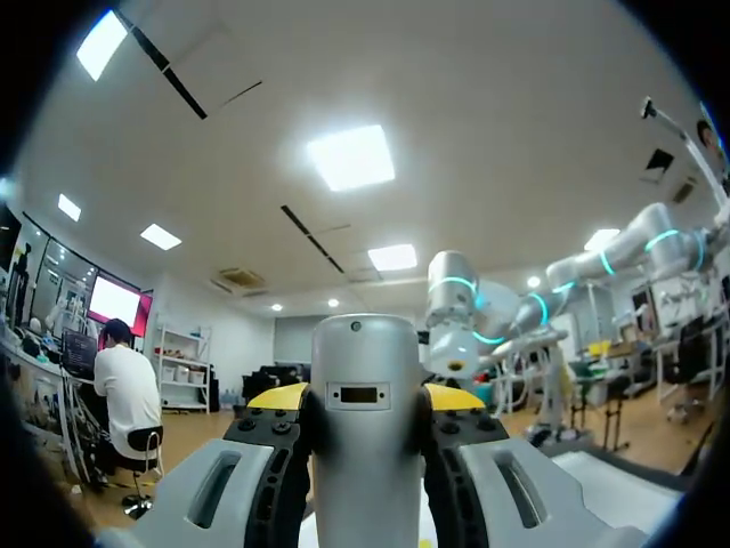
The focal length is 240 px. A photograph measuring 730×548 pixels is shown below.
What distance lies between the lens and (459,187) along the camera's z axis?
82.50 inches

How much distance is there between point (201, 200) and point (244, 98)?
4.385 feet

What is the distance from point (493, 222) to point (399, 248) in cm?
125.9

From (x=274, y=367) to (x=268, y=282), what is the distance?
7.654 ft

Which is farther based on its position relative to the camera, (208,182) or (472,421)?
(208,182)

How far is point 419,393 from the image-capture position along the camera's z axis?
0.09m

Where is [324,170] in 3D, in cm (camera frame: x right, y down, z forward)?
(-38.2, -92.0, 181.1)

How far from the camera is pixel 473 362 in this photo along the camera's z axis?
0.34 metres

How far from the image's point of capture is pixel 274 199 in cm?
217.7

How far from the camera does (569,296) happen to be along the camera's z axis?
20.78 inches

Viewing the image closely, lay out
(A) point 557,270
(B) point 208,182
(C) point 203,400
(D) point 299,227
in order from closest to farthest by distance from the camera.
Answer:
(A) point 557,270 → (B) point 208,182 → (D) point 299,227 → (C) point 203,400

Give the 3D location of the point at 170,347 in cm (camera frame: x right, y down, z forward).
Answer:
(-368.9, 119.5, 319.1)

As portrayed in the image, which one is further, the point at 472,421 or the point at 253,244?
the point at 253,244

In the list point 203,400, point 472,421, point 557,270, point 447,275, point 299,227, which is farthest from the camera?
point 203,400

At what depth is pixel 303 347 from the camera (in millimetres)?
5341

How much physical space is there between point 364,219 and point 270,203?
102.4cm

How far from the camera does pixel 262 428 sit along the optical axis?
0.208 ft

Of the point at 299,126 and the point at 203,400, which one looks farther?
the point at 203,400

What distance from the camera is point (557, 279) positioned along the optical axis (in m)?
0.59

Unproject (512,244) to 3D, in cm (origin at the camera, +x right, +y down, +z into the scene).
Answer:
(200.5, -53.6, 298.1)

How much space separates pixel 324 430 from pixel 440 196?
2.45 metres

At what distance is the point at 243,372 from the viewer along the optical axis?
476.2 cm

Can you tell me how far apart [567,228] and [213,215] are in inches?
178.28
